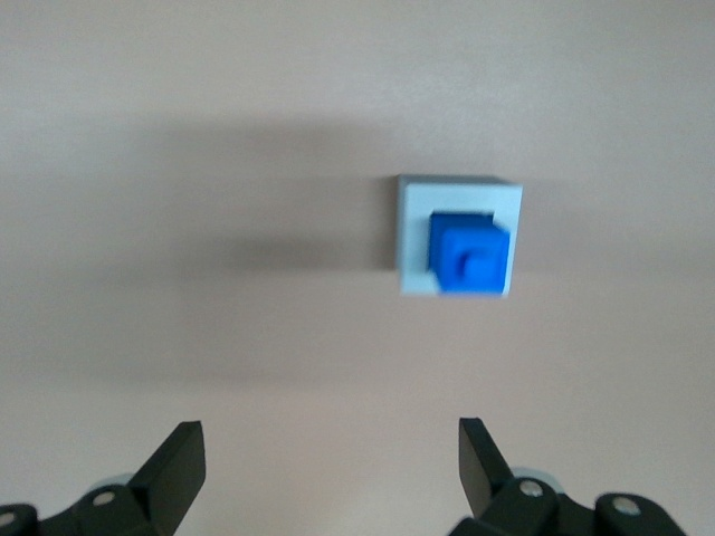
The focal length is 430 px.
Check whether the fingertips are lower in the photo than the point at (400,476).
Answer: no
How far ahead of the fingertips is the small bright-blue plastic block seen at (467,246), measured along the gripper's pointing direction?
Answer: ~14.8 cm
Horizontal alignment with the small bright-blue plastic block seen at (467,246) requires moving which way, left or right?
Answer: right
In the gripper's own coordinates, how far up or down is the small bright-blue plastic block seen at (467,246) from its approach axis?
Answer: up: 5.0 cm
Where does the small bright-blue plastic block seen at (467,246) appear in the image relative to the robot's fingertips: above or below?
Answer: above
